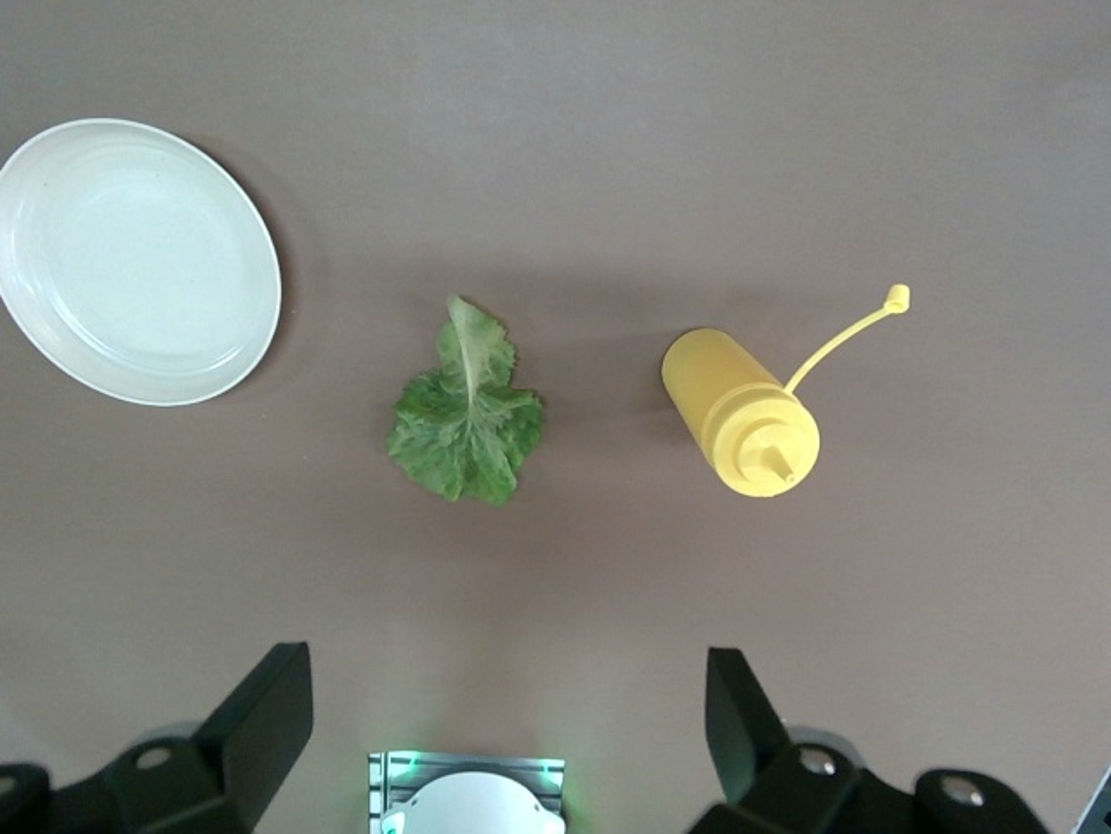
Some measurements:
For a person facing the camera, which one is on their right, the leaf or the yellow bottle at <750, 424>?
The leaf.
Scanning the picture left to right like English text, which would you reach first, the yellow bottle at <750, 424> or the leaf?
The leaf.
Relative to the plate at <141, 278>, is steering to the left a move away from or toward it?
Toward.
